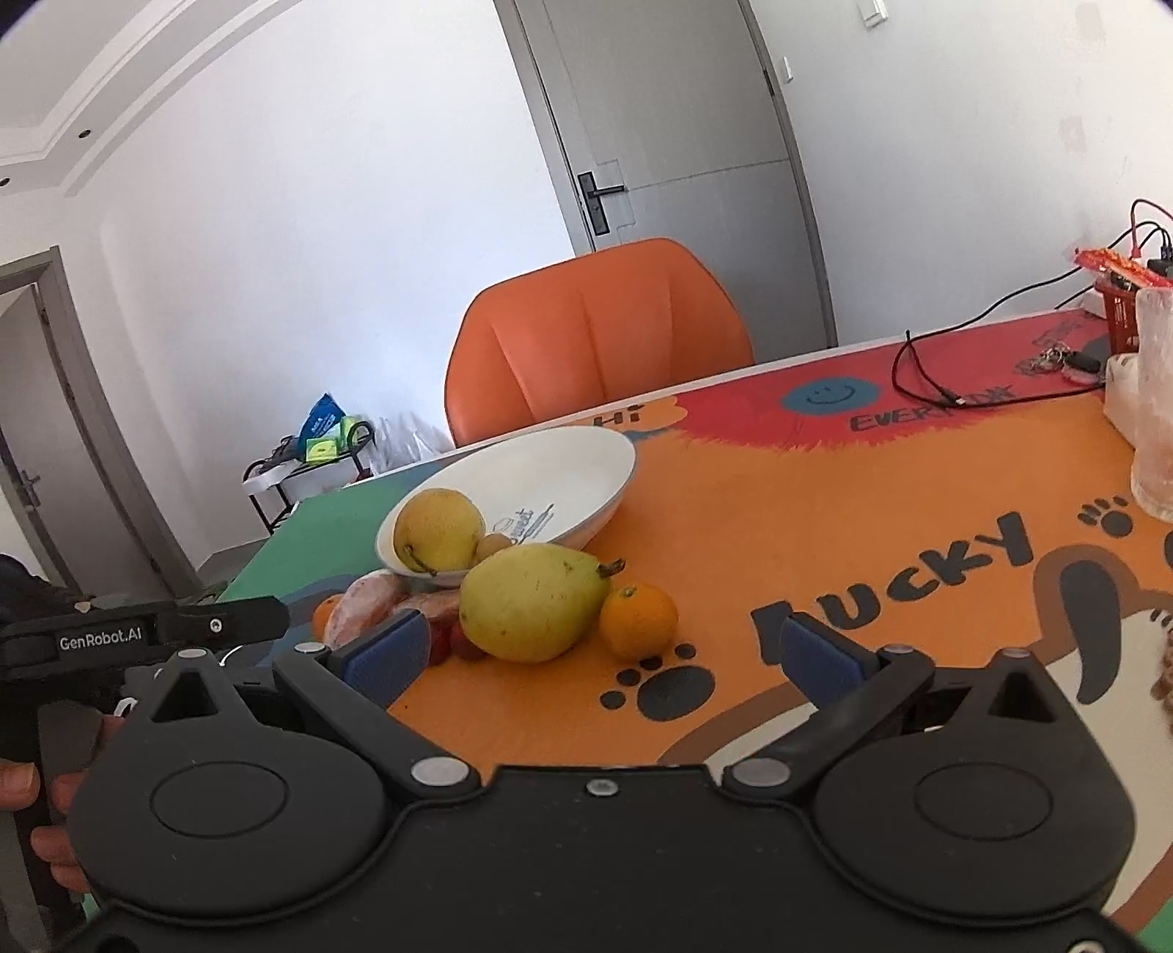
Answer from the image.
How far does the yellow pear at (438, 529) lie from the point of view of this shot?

Maybe 0.332 meters.

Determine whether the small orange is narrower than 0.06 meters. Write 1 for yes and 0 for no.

1

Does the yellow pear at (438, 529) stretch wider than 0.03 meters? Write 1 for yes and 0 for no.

1

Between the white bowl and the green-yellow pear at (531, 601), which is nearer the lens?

The green-yellow pear is in front.

